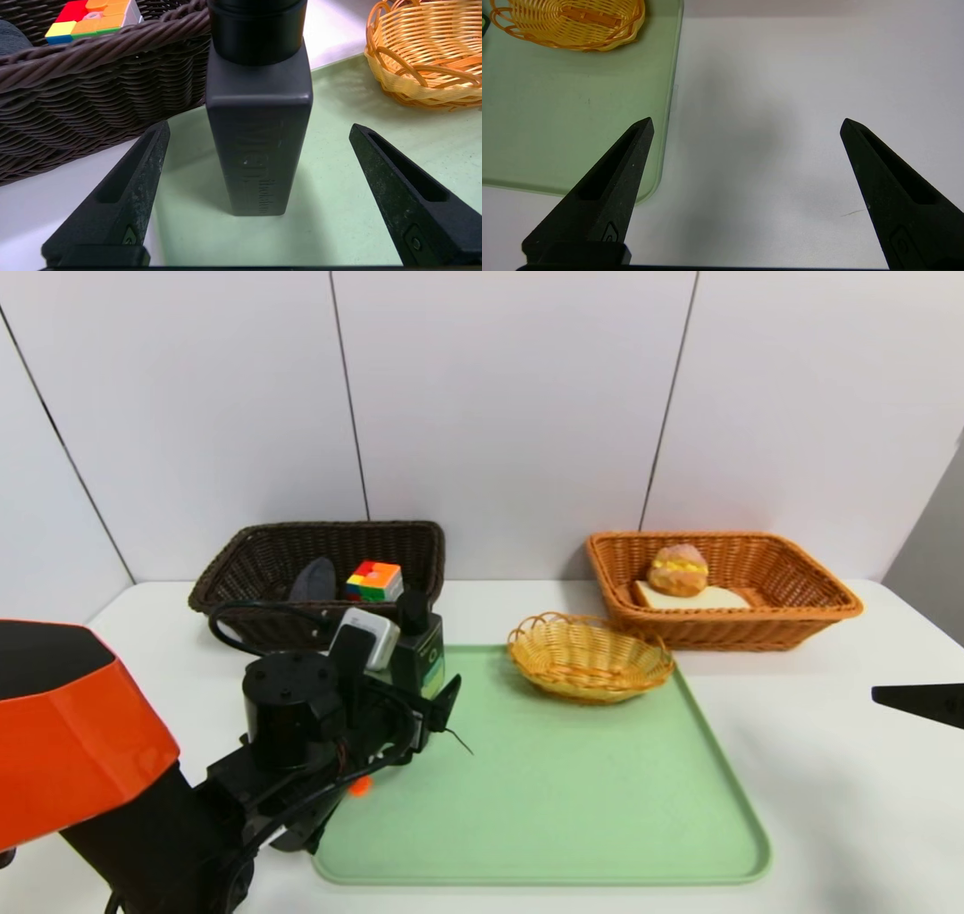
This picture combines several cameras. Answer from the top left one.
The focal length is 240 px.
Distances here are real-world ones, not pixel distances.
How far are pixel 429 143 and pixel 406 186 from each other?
0.125 metres

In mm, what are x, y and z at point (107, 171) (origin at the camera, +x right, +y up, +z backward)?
(-103, -26, -186)

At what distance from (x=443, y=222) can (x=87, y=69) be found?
143 millimetres

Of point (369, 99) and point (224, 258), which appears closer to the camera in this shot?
point (224, 258)

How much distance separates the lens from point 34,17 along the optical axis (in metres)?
0.227

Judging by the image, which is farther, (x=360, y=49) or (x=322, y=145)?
(x=360, y=49)

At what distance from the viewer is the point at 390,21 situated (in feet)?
0.660

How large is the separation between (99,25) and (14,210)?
14.6 cm

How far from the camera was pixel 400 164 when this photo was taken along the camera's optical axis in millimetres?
92

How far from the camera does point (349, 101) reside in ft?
0.674

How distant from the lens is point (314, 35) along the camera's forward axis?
276 millimetres

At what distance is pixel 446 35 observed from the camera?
0.710 feet

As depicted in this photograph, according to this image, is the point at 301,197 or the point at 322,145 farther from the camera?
the point at 322,145

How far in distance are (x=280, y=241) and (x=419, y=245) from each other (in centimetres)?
8.0

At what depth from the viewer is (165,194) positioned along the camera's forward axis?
16.7 centimetres

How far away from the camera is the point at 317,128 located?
0.627 feet

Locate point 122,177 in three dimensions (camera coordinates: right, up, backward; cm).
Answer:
(-4.2, -1.4, -8.5)

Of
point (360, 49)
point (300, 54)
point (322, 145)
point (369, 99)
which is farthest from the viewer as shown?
point (360, 49)

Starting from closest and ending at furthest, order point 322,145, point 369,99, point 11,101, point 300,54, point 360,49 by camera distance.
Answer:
point 300,54, point 11,101, point 322,145, point 369,99, point 360,49

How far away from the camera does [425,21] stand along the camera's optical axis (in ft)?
0.695

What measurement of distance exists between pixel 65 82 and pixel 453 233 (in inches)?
6.13

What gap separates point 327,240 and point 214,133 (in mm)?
103

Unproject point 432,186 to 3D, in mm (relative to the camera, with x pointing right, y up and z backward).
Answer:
(65, -17, -81)
